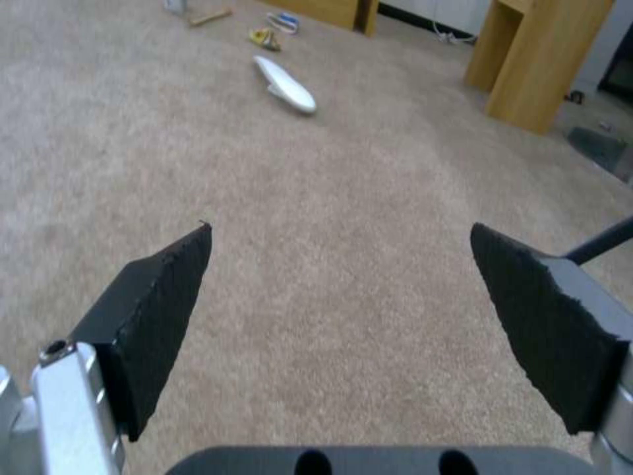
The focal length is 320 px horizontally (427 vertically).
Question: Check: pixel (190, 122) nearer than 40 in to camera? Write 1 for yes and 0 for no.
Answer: 1

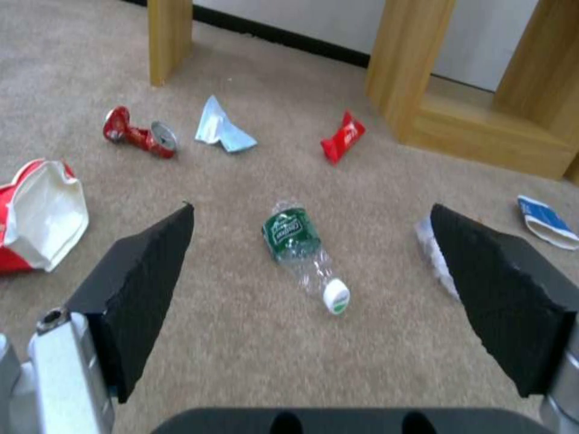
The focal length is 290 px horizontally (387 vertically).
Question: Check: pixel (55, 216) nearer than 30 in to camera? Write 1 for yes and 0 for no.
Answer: 1

